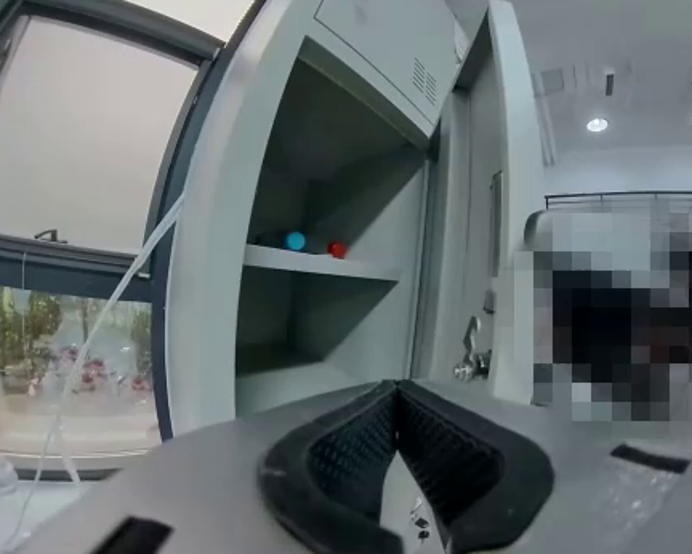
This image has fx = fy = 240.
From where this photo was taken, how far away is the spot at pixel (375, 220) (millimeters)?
About 434 millimeters.

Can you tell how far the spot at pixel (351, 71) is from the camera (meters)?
0.219 meters from the camera.

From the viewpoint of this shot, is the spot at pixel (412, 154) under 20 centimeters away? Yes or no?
No.

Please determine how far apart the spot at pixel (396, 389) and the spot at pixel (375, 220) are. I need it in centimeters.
My estimate is 36.9 centimeters.

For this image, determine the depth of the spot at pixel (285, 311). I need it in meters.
The depth is 0.642 meters.

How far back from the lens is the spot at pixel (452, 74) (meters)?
0.369 meters or so.

